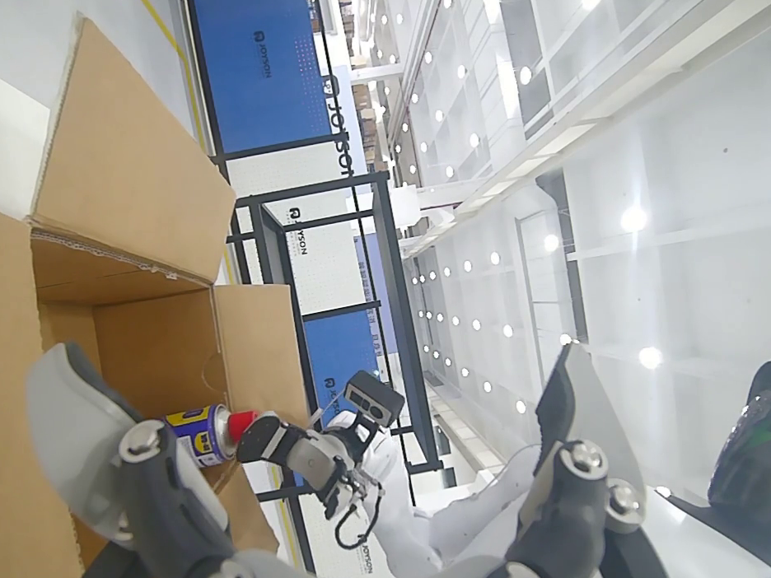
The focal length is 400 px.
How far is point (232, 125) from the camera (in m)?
3.171
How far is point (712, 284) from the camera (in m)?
3.410
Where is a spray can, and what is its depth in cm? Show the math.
Position in the image: (203, 438)
Edges: (209, 405), (222, 463)
Size in the image = √((222 − 209)² + (463 − 405)²) = 59 px
Actual size ≈ 6.7 cm
Distance from the camera = focal length × actual size / size in the image = 400 × 6.7 / 59 = 45.4 cm
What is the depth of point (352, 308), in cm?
333.8
